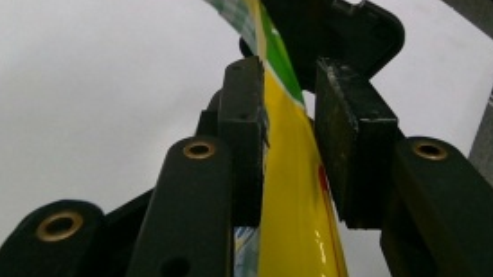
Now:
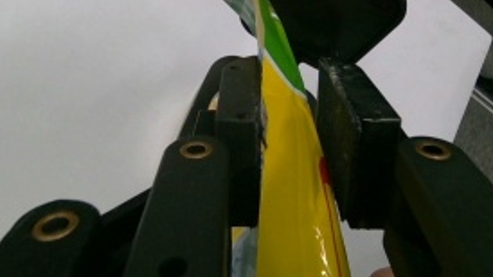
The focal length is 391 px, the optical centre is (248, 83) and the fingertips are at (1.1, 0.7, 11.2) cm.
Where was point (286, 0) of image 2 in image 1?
[284, 27]
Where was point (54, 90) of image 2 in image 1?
[63, 119]
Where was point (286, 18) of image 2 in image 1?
[286, 37]
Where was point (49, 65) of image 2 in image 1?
[58, 94]
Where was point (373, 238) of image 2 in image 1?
[373, 247]
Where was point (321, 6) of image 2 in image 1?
[319, 36]
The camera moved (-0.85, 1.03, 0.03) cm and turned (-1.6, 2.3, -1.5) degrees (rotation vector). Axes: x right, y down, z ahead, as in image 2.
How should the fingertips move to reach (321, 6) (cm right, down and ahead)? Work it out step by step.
In image 1: (319, 36)
Lens distortion: small
Without the rotation = (319, 36) rotated by (1.6, -2.3, 1.5) degrees = (304, 27)
Shift in y = 27 − 6 = 21 px
Pixels from centre = 27 − 83 = -56 px
Depth = (focal length × move down − pixels from centre × move ahead) ÷ shift = (391 × 1.03 − (-56) × 0.03) ÷ 21 = (402.73 − (-1.68)) ÷ 21 = 404.41 ÷ 21 = 19.3 cm
Right of the camera = (x − centre x) × depth ÷ focal length = (321 − 248) × 19.3 ÷ 391 = 3.6 cm
Down from the camera = (y − centre y) × depth ÷ focal length = (6 − 83) × 19.3 ÷ 391 = -3.8 cm
Offset = (right, down, depth) − fingertips = (3.6, -3.8, 19.3) − (1.1, 0.7, 11.2) = (2.5, -4.5, 8.1) cm
If I closed now, would that point be between the fingertips? no
